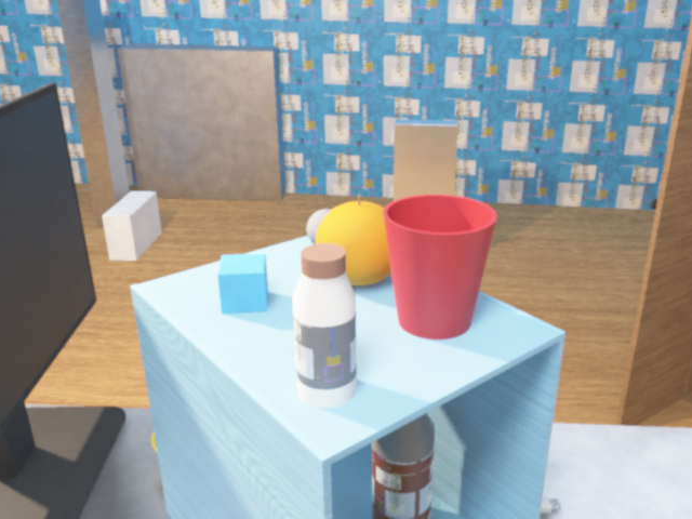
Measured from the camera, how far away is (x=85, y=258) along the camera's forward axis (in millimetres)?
1001

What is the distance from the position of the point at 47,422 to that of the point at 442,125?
202.0 cm

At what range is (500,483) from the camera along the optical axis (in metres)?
0.674

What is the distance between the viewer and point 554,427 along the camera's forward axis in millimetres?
884

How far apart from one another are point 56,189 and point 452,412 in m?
0.582

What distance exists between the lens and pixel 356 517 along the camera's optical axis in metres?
0.746

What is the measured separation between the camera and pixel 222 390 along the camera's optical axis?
0.534 meters

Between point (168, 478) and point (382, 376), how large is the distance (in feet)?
1.112

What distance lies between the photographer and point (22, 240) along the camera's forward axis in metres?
0.813

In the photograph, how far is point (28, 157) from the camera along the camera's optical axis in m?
0.831

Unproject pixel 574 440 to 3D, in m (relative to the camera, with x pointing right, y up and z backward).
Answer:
(0.295, -0.234, -0.860)

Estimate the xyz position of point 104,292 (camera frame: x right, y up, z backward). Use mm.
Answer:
(-964, -133, -2787)

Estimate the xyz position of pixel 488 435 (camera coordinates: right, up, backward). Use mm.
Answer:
(142, -175, -669)

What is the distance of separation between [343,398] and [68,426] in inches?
22.11

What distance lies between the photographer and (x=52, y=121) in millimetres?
896

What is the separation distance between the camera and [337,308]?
448 millimetres

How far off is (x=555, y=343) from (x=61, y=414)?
672 millimetres
